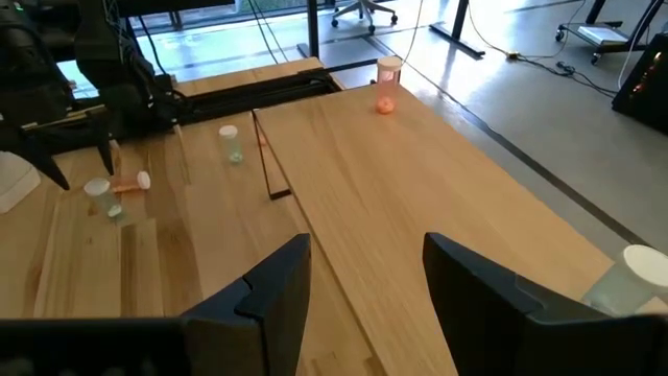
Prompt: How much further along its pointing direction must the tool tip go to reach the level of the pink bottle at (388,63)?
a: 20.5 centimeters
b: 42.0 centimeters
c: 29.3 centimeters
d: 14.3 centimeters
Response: c

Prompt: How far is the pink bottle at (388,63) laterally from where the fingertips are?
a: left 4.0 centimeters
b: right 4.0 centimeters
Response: b

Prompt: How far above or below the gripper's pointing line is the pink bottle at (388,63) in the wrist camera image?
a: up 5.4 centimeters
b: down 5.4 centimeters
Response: a

